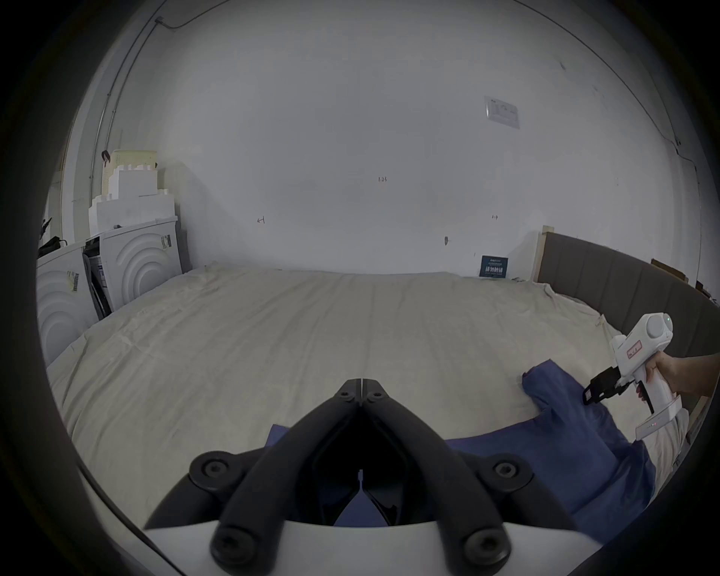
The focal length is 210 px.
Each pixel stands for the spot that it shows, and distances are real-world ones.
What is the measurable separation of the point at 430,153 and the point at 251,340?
1057mm

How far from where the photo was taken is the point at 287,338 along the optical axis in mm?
466

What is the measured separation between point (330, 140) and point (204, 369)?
1053 millimetres

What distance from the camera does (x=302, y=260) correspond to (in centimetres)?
108.9

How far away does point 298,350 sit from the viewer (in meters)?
0.430

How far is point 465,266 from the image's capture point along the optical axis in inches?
40.73

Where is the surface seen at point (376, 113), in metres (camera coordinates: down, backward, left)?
(-0.853, -0.807, -0.076)

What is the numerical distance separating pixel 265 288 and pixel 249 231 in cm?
50.5

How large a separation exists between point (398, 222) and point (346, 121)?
0.583 meters

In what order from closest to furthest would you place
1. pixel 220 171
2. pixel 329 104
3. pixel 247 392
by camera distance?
pixel 247 392, pixel 329 104, pixel 220 171

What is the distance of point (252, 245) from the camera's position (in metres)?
1.081

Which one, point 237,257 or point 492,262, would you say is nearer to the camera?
point 492,262

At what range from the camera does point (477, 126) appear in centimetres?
77.1

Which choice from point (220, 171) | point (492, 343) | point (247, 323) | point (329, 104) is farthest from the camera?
point (220, 171)

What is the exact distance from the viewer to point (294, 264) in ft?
3.609

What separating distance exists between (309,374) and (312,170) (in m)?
0.946

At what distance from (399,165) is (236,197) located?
890mm

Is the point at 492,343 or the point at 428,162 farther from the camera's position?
the point at 428,162

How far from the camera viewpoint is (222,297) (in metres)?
0.662

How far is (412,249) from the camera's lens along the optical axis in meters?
1.030

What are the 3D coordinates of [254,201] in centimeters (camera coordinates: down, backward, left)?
(-47.3, -99.7, 57.7)

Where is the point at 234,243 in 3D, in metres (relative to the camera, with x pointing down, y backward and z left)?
(-0.263, -1.085, 0.733)

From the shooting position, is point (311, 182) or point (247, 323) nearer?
point (247, 323)
